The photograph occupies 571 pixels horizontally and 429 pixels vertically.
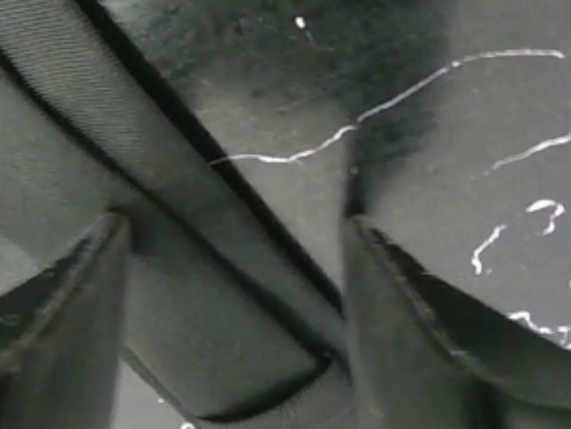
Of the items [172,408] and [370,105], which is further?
[172,408]

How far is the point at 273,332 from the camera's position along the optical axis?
166 millimetres

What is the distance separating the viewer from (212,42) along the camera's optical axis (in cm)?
12.6

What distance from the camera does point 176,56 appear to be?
128mm

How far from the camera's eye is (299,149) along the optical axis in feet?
0.459

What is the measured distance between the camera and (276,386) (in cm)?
17.8

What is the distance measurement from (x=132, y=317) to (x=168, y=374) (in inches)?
0.84

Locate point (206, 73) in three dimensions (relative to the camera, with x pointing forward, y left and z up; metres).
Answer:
(0.129, 0.014, 0.025)

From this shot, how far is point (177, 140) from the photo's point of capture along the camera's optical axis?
0.137m

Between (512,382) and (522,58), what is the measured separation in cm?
7.0

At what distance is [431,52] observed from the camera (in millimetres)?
126

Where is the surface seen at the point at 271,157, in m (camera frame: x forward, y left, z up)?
(0.142, 0.003, 0.011)

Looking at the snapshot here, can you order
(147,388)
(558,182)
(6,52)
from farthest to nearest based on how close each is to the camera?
(147,388)
(558,182)
(6,52)

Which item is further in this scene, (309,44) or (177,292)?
(177,292)

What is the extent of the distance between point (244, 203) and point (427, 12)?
5.2 cm

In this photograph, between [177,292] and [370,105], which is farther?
[177,292]

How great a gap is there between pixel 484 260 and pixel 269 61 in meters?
0.064

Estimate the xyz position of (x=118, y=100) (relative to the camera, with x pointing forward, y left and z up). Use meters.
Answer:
(0.129, 0.030, 0.020)

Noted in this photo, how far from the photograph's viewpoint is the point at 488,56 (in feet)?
0.413

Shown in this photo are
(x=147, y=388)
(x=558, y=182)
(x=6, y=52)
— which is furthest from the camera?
(x=147, y=388)

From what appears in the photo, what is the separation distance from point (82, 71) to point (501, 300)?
100 millimetres

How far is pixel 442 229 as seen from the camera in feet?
0.499

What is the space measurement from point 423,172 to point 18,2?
79 millimetres
